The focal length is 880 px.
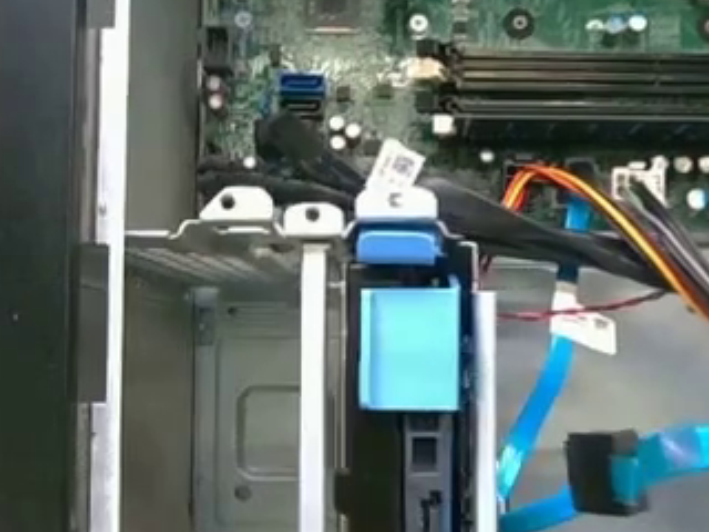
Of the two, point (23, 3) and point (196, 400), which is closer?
point (23, 3)

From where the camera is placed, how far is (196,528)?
34.0cm

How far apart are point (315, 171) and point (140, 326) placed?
7.2cm

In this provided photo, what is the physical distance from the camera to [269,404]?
1.131 ft

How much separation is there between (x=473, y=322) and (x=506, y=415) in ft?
0.478

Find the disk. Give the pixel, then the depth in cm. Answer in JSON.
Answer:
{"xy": [410, 402], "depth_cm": 18.7}

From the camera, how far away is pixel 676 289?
0.271m

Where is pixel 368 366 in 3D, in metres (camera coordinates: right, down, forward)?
(0.003, 0.021, 0.187)

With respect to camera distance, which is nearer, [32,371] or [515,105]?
[32,371]

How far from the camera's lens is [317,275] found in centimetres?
19.4

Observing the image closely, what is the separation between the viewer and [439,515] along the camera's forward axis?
0.190m

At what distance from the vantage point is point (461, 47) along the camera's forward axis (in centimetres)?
33.6

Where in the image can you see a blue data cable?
(639, 468)

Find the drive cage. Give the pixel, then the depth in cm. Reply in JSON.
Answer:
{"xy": [251, 493], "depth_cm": 34.1}

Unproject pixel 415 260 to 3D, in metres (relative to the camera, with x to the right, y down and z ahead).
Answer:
(0.013, -0.001, 0.185)

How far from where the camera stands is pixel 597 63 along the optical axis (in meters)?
0.326

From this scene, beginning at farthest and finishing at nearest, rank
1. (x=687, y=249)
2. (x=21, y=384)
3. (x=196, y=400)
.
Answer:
(x=196, y=400), (x=687, y=249), (x=21, y=384)

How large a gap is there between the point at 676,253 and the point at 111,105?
7.00 inches

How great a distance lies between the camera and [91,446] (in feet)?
0.596

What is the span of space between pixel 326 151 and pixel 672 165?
0.137 meters
